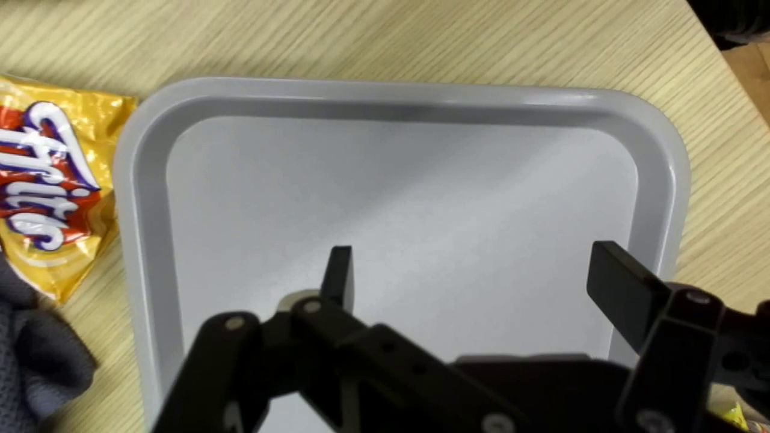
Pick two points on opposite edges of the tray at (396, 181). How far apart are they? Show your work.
Actual span ~ 31.2 cm
Opposite edges: (124, 258), (690, 186)
Span in pixels = sqrt((690 - 124)**2 + (258 - 186)**2) = 571 px
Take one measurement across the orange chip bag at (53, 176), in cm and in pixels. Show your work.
Actual span ~ 10.7 cm
Opposite edges: (36, 287), (68, 89)
Span in pixels = sqrt((68 - 36)**2 + (287 - 89)**2) = 201 px
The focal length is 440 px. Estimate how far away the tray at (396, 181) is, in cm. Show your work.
Depth = focal length * actual span / span in pixels = 440 * 31.2 / 571 = 24.0 cm
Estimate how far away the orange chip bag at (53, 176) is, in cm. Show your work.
Depth = focal length * actual span / span in pixels = 440 * 10.7 / 201 = 23.4 cm
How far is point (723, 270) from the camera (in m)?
0.276
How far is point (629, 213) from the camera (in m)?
0.261
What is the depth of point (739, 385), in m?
0.116
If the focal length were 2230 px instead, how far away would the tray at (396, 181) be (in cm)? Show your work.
Depth = focal length * actual span / span in pixels = 2230 * 31.2 / 571 = 121.8 cm
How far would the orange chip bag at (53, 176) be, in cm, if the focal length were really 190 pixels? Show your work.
Depth = focal length * actual span / span in pixels = 190 * 10.7 / 201 = 10.1 cm
